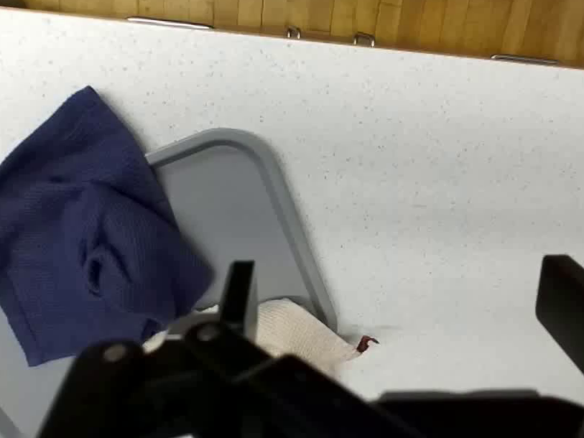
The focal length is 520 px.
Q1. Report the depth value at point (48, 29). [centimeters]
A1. 46.2 cm from the camera.

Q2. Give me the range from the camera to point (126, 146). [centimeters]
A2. 49.7 cm from the camera.

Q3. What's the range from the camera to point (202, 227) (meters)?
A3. It's roughly 0.551 m from the lens.

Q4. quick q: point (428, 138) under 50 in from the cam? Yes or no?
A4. yes

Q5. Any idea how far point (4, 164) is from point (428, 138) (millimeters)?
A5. Somewhere around 409 mm.

